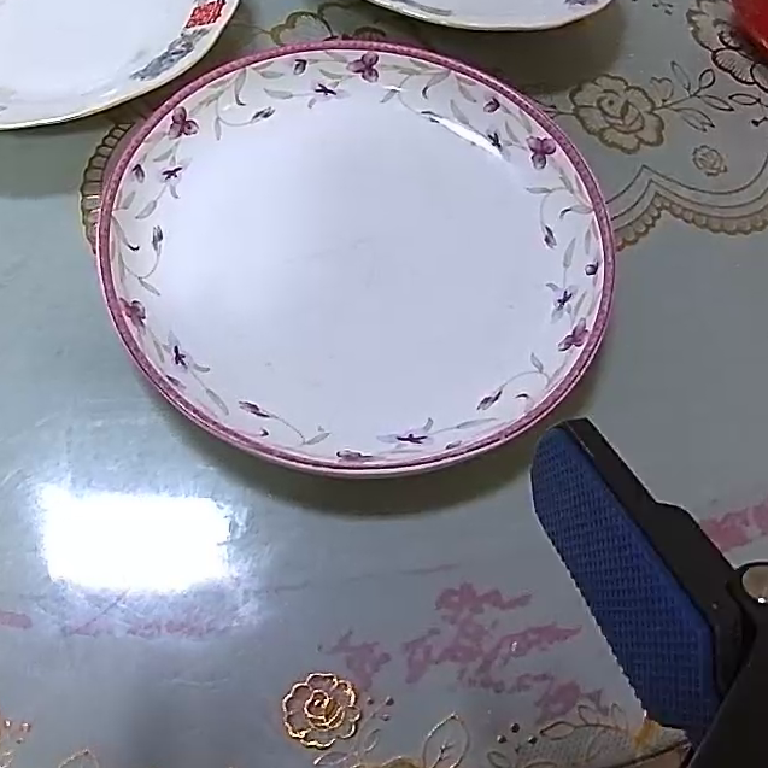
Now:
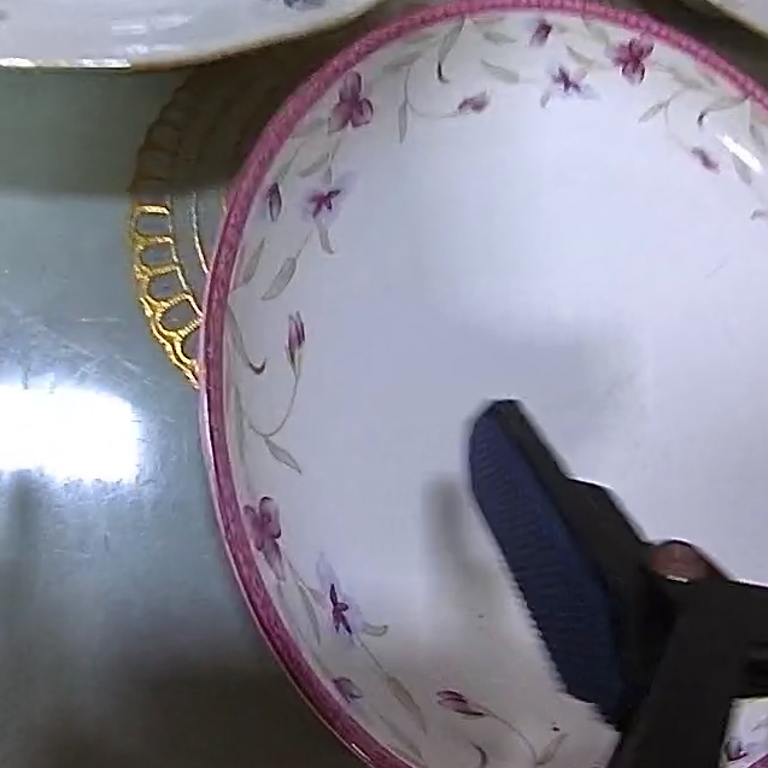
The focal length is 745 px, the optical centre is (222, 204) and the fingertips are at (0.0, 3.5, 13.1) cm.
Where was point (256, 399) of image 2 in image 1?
[133, 261]
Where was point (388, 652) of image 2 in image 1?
[210, 380]
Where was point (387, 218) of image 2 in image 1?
[214, 178]
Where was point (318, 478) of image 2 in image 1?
[170, 296]
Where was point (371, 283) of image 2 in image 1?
[201, 209]
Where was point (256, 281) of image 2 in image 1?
[131, 209]
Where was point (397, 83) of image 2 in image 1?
[210, 110]
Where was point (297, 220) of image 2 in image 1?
[155, 182]
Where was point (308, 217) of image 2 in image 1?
[161, 181]
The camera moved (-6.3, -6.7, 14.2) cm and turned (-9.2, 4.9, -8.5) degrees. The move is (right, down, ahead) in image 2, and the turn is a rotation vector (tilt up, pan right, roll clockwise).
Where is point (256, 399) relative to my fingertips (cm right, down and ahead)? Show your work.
Match in image 1: (133, 261)
Lens distortion: small
With the camera's turn undone = (133, 261) rotated by (9.2, -4.9, 8.5) degrees = (69, 123)
Disparity in y = 123 − 399 = -276 px
Pixels from centre = 123 − 204 = -81 px
Depth = (focal length × move down − pixels from centre × move ahead) / disparity = (745 × (-6.7) − (-81) × 14.2) / (-276) = (-4991.5 − (-1150.2)) / (-276) = -3841.3 / (-276) = 13.9 cm
Right of the camera = (x − centre x) × depth / focal length = (256 − 222) × 13.9 / 745 = 0.6 cm
Down from the camera = (y − centre y) × depth / focal length = (399 − 204) × 13.9 / 745 = 3.6 cm
Offset = (right, down, depth) − fingertips = (0.6, 3.6, 13.9) − (0.0, 3.5, 13.1) = (0.6, 0.1, 0.8) cm
Between the fingers? maybe
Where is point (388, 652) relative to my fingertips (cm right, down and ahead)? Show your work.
Match in image 1: (210, 380)
Lens distortion: too large to triangulate
Depth by eye ≈ 11.8 cm
Right of the camera ≈ 3.1 cm
Down from the camera ≈ 8.4 cm
Offset = (right, down, depth) − fingertips = (3.1, 8.4, 11.8) − (0.0, 3.5, 13.1) = (3.1, 4.9, -1.3) cm
Between the fingers? no
